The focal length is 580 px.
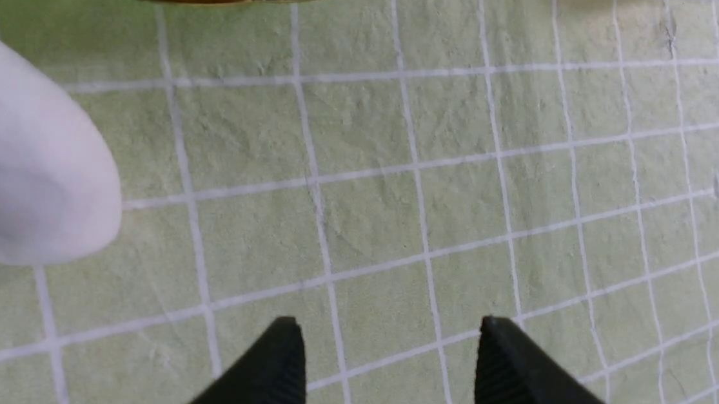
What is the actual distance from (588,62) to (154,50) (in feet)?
0.71

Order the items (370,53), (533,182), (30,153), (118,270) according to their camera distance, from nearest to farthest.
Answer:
(30,153), (118,270), (370,53), (533,182)

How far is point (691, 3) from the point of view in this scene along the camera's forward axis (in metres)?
0.35

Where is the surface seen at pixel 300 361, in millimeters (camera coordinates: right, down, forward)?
(-11, 29, 107)

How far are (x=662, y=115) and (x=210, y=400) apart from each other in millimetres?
327

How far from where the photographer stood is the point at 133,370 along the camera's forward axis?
19.7 centimetres

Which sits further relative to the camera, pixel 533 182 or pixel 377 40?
pixel 533 182

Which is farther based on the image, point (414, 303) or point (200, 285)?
point (414, 303)

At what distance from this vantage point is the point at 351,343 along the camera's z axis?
235 millimetres

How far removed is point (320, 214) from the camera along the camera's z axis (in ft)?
0.76

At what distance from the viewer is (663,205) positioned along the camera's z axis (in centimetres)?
33.0

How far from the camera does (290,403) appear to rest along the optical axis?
10.0cm

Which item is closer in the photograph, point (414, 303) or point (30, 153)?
point (30, 153)

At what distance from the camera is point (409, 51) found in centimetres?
25.3

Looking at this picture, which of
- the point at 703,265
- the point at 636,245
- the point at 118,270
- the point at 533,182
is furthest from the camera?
the point at 703,265

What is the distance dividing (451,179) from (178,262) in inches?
4.82

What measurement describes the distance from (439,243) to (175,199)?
0.11 m

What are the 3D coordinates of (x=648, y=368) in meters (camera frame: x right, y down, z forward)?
(0.160, 0.093, 0.316)

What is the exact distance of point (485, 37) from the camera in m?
0.27

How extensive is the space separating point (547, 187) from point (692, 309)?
0.443 feet

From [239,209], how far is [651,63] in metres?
0.25

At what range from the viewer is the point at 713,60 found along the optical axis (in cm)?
35.8

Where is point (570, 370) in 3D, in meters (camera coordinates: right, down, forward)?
(0.107, 0.086, 0.289)
